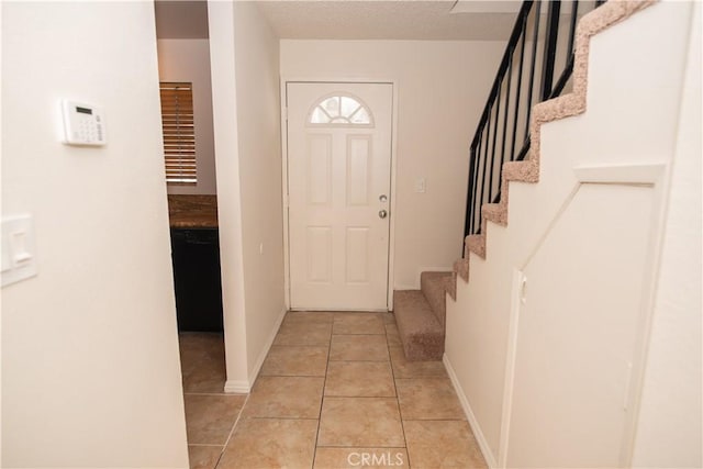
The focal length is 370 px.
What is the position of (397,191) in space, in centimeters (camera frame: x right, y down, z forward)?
(42, -40, 337)

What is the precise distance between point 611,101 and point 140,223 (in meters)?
1.31

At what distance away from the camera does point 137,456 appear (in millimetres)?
1113

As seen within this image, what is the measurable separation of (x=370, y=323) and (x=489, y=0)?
105 inches

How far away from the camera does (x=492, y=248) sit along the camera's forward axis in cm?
171

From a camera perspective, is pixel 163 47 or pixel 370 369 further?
pixel 163 47

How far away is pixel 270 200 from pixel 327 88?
115cm

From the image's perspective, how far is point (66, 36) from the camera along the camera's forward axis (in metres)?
0.79

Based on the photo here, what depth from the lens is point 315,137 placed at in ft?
10.9

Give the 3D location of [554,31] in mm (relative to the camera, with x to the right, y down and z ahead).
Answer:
(785, -787, 1416)

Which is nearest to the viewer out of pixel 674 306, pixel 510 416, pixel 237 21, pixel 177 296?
pixel 674 306

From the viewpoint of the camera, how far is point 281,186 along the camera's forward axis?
335 cm

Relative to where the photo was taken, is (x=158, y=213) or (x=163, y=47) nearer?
(x=158, y=213)

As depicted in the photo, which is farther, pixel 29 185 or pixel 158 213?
pixel 158 213

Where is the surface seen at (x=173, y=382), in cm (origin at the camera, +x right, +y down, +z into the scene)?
(-65, 54, 134)

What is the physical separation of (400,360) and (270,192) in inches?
63.9

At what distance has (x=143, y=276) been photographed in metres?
1.12

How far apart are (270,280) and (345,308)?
958 millimetres

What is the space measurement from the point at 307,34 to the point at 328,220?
159cm

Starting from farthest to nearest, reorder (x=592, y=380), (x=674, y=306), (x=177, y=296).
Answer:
(x=177, y=296)
(x=592, y=380)
(x=674, y=306)

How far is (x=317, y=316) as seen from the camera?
11.3 ft

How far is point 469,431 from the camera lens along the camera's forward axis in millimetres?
1926

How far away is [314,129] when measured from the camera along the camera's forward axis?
3297mm
